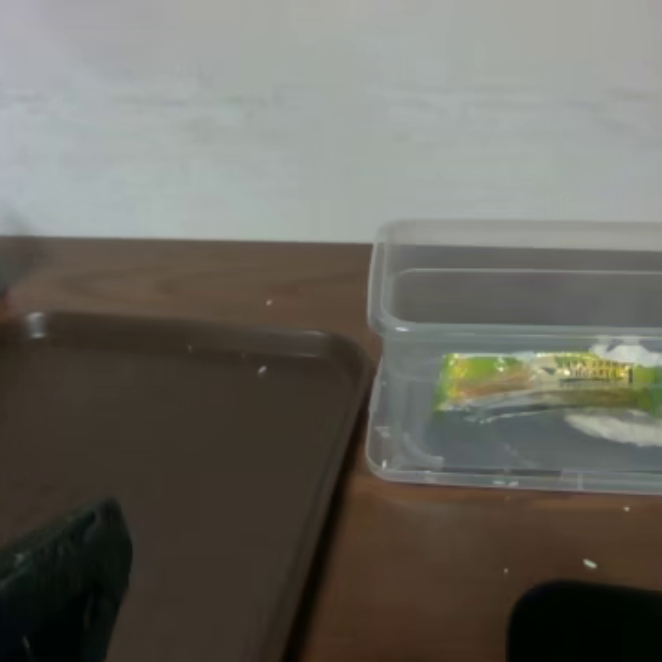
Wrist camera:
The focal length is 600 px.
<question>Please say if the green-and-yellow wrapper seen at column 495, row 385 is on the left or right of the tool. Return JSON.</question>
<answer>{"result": "right"}</answer>
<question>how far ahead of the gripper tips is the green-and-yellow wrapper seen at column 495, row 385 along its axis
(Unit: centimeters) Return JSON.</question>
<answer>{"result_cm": 23.3}</answer>
